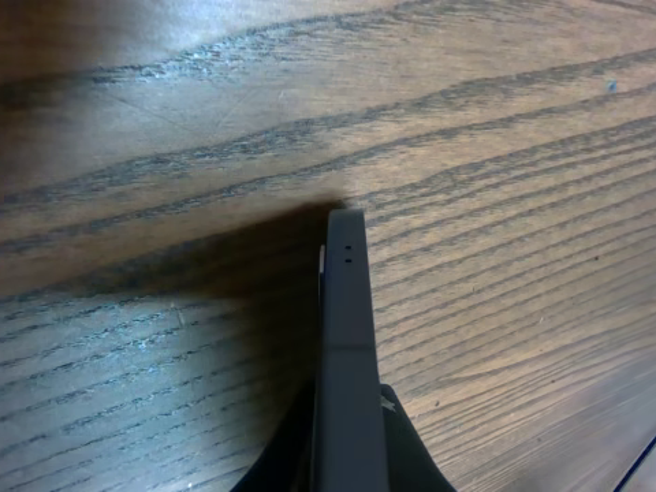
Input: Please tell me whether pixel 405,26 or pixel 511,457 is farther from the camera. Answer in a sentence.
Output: Comparing pixel 405,26 with pixel 511,457, the object at greater depth is pixel 511,457.
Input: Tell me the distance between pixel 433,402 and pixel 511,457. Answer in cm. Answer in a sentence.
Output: The segment joining pixel 433,402 and pixel 511,457 has a length of 9.9 cm.
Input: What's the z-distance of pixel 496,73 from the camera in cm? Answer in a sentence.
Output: The distance between the lens and pixel 496,73 is 10.4 cm.
